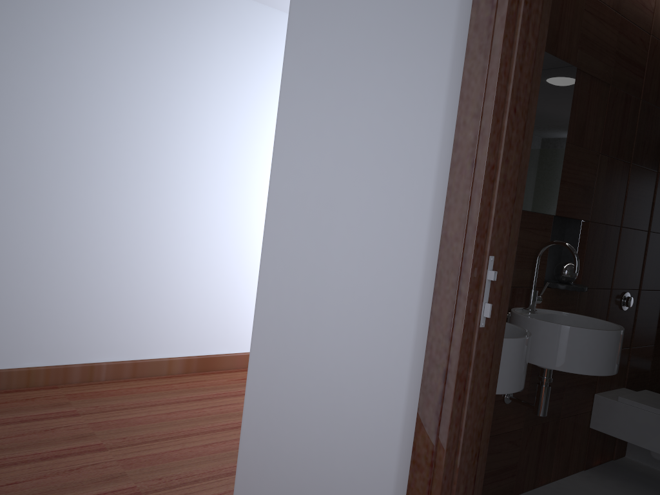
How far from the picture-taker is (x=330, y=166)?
149 centimetres

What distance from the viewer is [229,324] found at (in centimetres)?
392

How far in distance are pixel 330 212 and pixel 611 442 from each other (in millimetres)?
2515

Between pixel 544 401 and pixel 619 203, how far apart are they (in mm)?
1153

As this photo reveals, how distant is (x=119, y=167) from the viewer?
3.33m

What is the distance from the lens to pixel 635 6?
2.69 metres

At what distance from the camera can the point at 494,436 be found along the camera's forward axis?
2410mm

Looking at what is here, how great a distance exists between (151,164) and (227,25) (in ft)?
3.36

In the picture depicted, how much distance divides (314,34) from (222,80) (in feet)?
7.34

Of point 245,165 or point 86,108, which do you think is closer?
point 86,108

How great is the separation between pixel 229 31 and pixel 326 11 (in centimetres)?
233

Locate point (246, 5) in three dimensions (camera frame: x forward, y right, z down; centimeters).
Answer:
(370, -54, -157)

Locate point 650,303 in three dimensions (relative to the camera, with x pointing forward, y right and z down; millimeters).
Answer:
(3178, 1779, 314)

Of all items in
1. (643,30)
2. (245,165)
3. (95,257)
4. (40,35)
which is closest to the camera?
(643,30)

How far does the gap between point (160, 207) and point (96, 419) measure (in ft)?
4.25

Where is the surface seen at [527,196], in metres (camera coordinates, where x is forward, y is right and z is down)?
(2.33, 0.81, -0.21)

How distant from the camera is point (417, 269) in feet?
4.04

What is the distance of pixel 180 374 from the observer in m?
3.70

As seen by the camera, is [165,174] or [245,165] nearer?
[165,174]

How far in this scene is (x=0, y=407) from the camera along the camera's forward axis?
285cm

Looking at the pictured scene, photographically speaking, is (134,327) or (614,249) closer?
(614,249)

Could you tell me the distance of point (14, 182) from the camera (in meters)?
3.01

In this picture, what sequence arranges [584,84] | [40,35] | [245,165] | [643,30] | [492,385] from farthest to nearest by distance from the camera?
1. [245,165]
2. [40,35]
3. [643,30]
4. [584,84]
5. [492,385]
